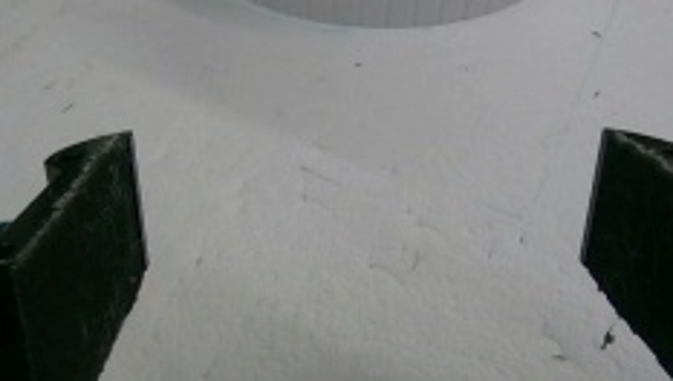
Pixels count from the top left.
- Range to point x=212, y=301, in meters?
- ~0.16 m.
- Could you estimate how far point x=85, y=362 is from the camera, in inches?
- ~3 in.
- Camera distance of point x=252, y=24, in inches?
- ~9 in.
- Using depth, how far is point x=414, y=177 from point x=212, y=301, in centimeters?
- ~7 cm.
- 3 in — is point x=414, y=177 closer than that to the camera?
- No.
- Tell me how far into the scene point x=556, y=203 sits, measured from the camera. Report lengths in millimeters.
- ~183 mm.
